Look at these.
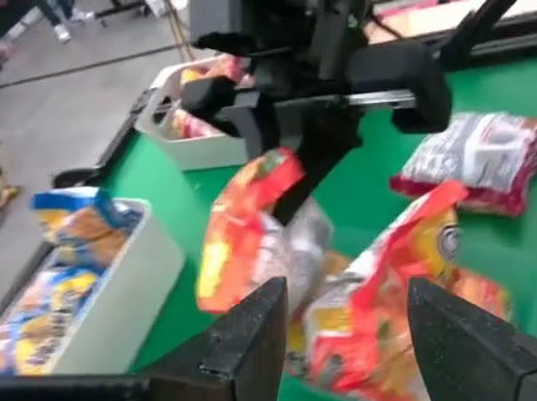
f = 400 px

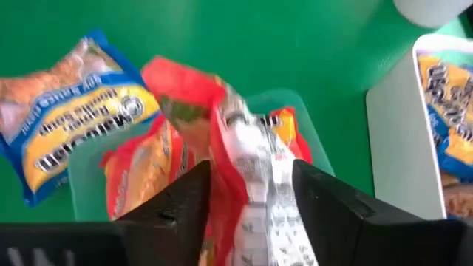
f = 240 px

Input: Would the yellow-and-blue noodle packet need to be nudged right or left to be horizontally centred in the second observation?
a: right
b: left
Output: b
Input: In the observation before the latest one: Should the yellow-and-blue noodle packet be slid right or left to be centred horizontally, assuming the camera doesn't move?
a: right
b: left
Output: a
